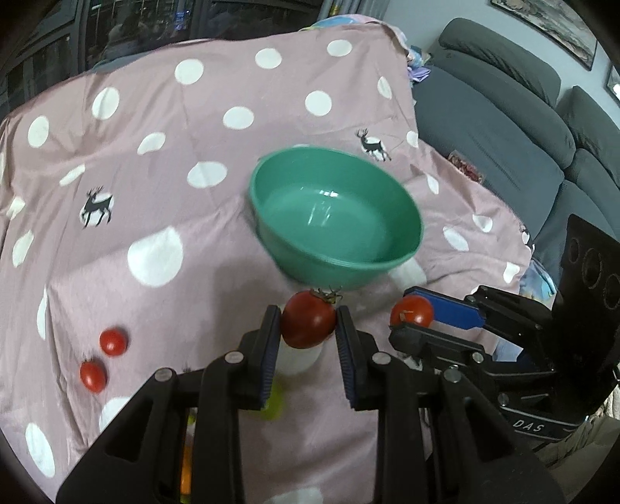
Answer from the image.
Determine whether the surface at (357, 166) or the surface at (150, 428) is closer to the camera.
The surface at (150, 428)
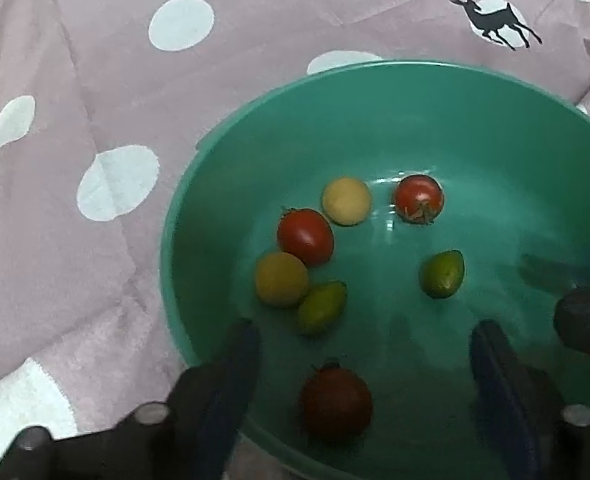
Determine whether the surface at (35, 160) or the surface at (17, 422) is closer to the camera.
The surface at (17, 422)
